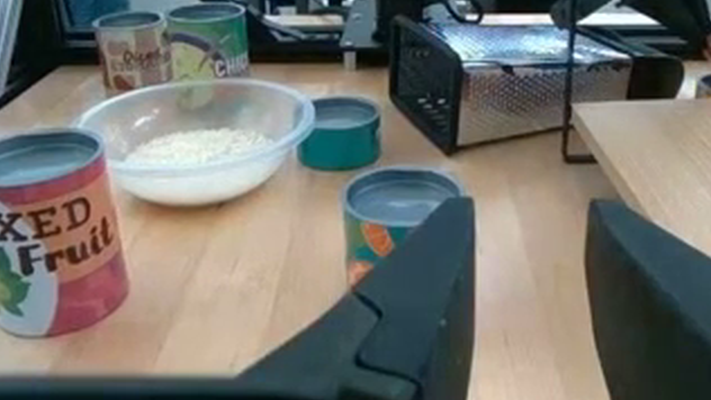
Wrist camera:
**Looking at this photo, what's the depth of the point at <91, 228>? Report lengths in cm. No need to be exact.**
38cm

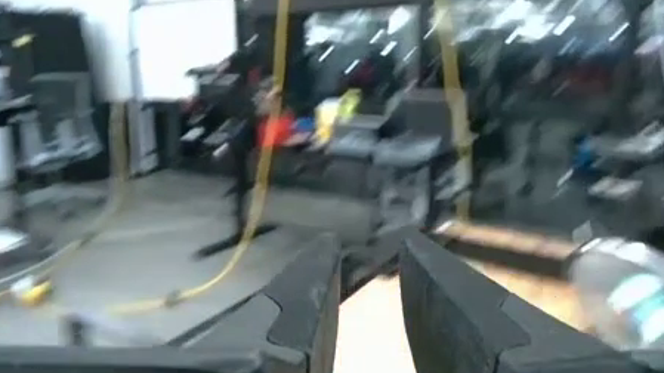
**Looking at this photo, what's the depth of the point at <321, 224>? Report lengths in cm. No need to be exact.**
362cm

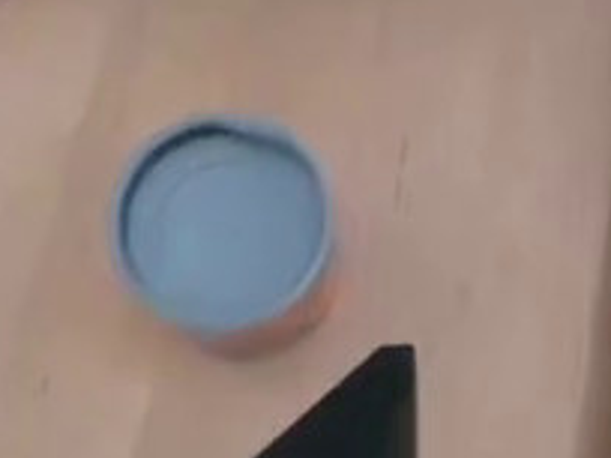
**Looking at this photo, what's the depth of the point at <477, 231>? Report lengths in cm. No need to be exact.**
33cm

